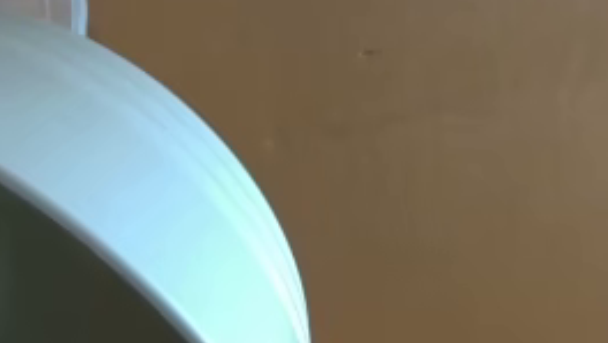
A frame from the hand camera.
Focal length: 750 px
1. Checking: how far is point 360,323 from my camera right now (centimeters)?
104.5 centimeters.
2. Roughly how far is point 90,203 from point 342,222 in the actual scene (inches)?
That's roughly 31.4 inches.
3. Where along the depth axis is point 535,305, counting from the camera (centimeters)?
Point 535,305 sits about 103.4 centimeters away.
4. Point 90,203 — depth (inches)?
Around 2.9 inches.
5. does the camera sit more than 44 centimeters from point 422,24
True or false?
true
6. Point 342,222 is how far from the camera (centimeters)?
Its depth is about 86.6 centimeters.
